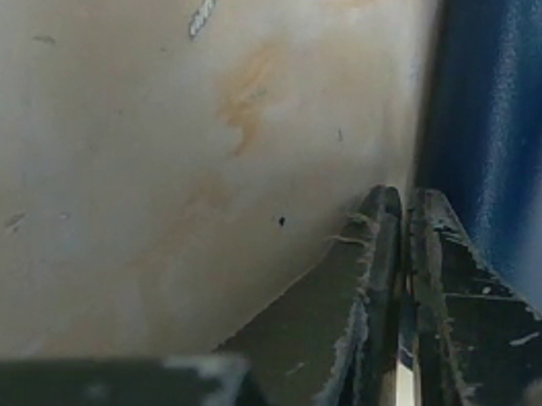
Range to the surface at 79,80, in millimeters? about 100 mm
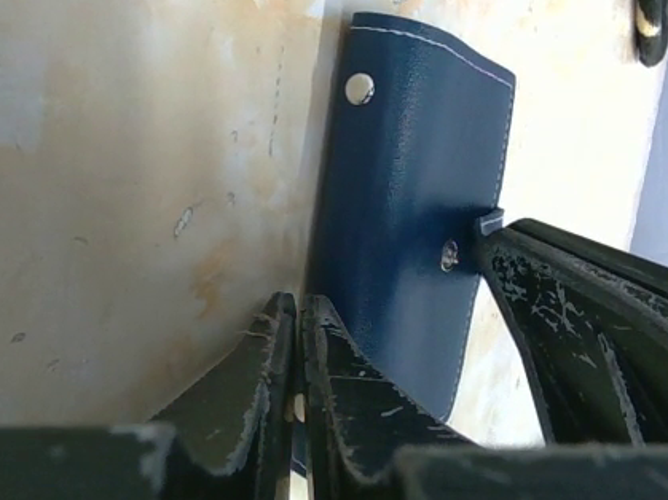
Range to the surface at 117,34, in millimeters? about 99 mm
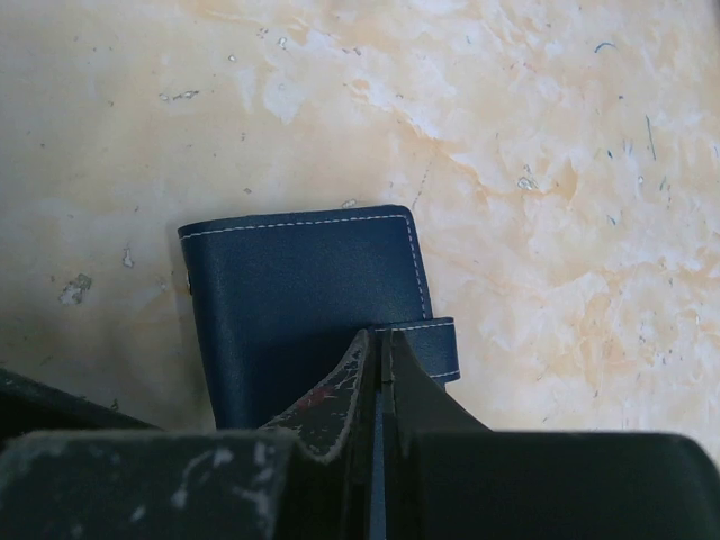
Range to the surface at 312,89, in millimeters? about 171 mm
